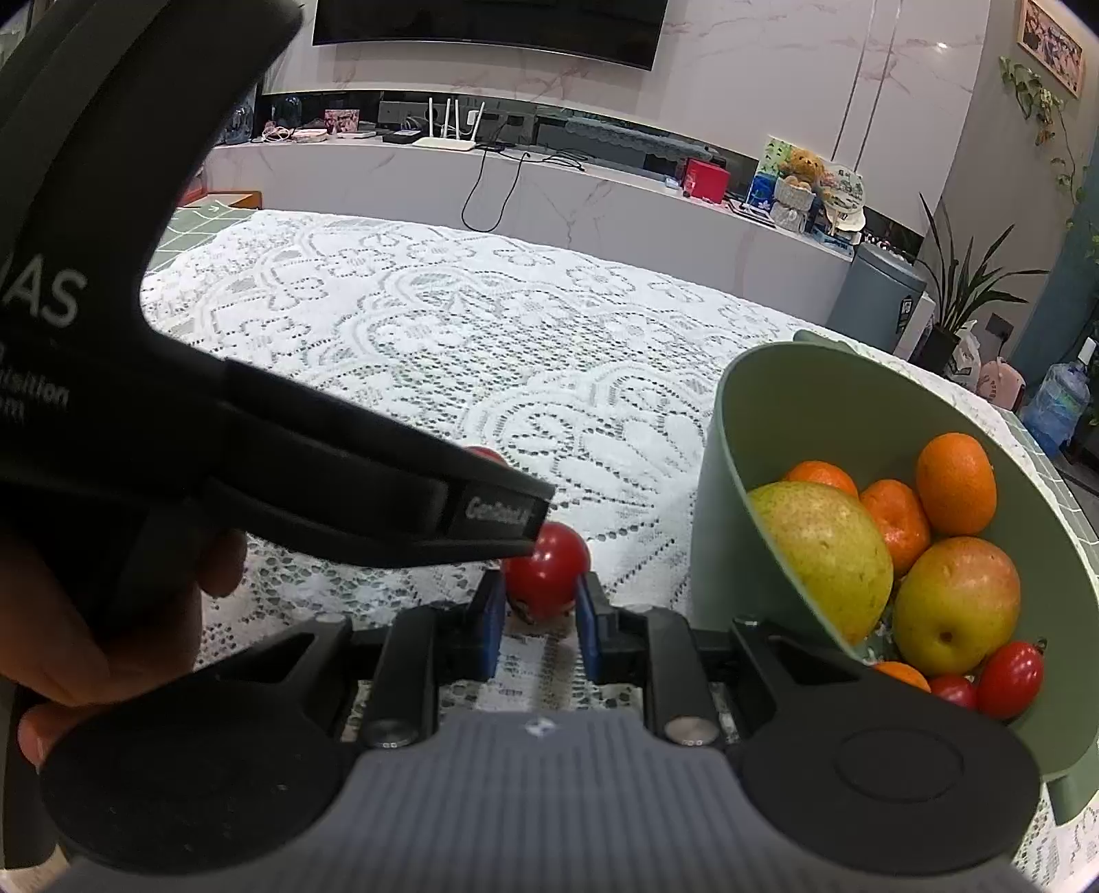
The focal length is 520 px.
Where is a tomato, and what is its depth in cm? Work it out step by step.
Position in the image: (540, 584)
Endpoints: (513, 607), (583, 540)
Apparent size = sqrt((583 - 513)^2 + (607 - 540)^2) = 97 px
Physical size: about 2.8 cm
Depth = focal length * physical size / apparent size = 520 * 2.8 / 97 = 15.0 cm
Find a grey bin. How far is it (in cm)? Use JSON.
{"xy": [879, 292], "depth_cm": 123.7}
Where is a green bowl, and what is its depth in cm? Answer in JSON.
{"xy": [791, 401], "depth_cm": 20.1}
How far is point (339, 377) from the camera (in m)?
0.261
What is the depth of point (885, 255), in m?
1.248
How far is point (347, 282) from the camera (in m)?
0.351
